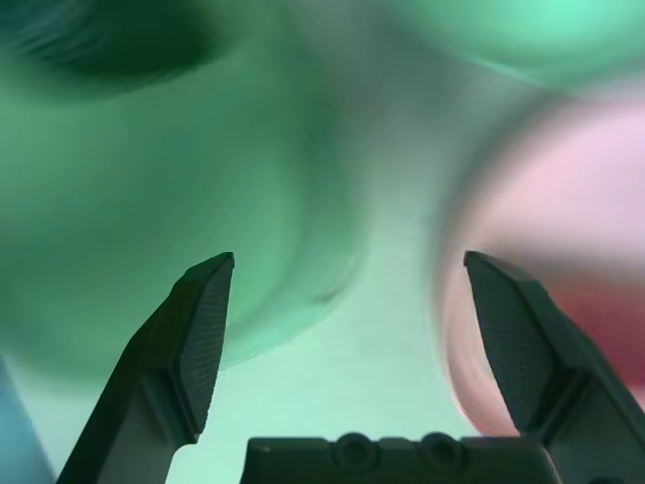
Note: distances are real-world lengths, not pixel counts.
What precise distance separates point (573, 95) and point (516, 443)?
0.542 feet

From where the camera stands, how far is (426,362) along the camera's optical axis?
7.99 inches

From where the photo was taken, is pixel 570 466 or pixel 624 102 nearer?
pixel 570 466

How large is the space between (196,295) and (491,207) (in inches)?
5.67

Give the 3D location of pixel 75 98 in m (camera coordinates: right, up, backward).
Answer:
(-0.116, 0.069, -0.188)

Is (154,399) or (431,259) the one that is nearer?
(154,399)

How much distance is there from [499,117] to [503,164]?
0.021m

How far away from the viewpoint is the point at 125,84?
0.605ft

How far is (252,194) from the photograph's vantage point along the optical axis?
0.191 m

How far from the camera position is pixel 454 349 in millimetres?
201

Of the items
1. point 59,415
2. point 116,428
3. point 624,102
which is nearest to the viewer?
point 116,428

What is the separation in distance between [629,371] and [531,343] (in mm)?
157

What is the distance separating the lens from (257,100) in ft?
0.598

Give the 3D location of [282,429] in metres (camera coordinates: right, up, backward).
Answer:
(-0.019, -0.104, -0.219)

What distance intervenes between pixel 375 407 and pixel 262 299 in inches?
3.30

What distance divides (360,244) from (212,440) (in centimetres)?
14.3

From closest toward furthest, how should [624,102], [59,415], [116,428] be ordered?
[116,428] < [624,102] < [59,415]

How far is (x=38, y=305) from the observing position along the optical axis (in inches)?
8.36

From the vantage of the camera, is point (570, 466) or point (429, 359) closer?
point (570, 466)

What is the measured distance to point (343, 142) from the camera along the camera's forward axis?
0.184m

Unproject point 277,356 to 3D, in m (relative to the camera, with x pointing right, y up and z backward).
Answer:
(-0.021, -0.061, -0.209)

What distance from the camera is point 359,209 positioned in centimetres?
18.9

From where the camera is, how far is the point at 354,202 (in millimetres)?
189
